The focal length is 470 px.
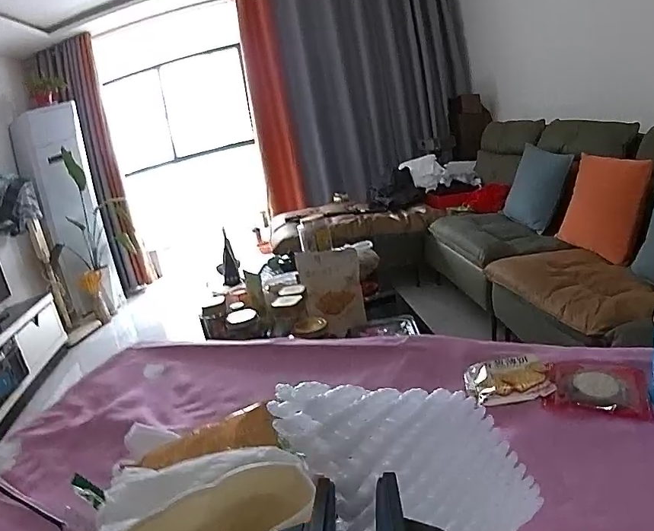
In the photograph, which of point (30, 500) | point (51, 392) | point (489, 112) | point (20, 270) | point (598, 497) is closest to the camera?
point (598, 497)

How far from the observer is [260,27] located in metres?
3.406

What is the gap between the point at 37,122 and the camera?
2938mm

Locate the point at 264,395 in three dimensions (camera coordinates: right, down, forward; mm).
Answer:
(-52, 105, 370)

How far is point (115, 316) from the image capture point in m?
3.264

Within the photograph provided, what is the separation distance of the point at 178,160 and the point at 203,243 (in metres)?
0.770

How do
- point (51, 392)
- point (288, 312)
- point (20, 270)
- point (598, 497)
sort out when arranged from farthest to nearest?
point (20, 270), point (51, 392), point (288, 312), point (598, 497)

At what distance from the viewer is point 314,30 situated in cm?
347.6

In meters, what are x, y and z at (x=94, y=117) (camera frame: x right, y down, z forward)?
(-1.880, -1.312, 3.376)

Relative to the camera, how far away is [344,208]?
297.6 cm

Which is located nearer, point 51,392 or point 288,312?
point 288,312

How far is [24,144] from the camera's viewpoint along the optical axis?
294.1cm

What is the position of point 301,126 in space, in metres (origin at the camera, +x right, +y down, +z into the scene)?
(-0.208, -1.139, 3.680)

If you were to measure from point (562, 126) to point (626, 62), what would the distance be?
544mm

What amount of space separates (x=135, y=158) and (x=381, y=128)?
207.6 cm

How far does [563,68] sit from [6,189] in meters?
3.561

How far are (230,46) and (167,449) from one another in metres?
3.973

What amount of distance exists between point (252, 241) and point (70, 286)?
163.8 cm

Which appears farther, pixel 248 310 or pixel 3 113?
pixel 3 113

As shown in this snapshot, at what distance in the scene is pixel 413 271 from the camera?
2.517 m

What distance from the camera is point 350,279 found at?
3.939 feet

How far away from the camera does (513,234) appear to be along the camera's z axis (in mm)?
1956
